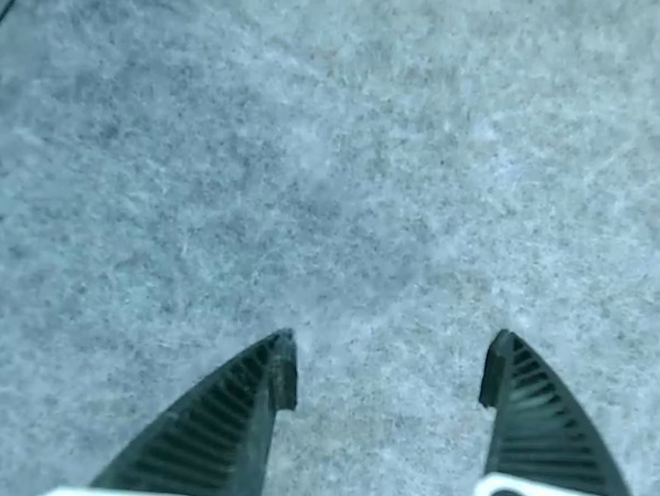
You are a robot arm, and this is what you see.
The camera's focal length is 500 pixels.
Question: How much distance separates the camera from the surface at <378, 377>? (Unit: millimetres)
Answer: 144

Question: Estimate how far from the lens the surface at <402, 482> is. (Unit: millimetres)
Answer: 144

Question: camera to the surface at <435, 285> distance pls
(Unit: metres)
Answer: 0.145

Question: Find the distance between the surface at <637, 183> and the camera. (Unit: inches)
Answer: 5.9

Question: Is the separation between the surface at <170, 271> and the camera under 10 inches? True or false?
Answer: true

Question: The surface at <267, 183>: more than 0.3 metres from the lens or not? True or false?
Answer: false

